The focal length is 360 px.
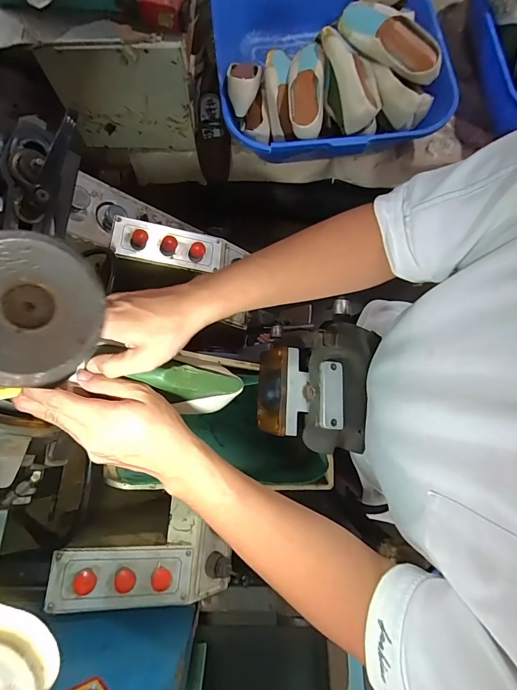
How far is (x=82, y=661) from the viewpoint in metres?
0.514

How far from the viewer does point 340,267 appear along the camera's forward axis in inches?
15.13

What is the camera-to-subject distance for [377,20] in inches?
26.19

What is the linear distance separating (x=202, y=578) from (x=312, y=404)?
0.428 meters

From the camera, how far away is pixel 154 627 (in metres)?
0.598

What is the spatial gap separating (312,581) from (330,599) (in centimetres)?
2.1

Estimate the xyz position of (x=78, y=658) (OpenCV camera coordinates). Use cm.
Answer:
(-25.4, 43.0, 51.7)

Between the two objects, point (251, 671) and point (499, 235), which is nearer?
point (499, 235)

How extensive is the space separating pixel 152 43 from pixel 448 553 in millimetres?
876

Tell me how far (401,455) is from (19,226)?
447 mm

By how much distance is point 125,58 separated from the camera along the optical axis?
625 millimetres

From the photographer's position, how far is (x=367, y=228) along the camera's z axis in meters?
0.380

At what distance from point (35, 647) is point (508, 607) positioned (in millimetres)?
275

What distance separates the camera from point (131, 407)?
343 millimetres

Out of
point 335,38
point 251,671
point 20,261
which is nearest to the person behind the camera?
point 20,261

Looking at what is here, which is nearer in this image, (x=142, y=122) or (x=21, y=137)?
(x=21, y=137)

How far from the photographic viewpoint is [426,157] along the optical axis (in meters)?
0.930

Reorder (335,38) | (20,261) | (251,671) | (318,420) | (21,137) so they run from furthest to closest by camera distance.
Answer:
(251,671) > (335,38) > (318,420) > (21,137) > (20,261)

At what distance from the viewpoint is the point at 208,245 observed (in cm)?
73.8

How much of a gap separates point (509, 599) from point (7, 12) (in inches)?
43.38

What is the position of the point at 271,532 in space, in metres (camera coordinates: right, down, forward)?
(0.009, 0.172, 0.357)

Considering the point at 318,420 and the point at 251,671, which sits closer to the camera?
the point at 318,420

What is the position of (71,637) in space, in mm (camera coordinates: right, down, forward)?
(-282, 427, 547)
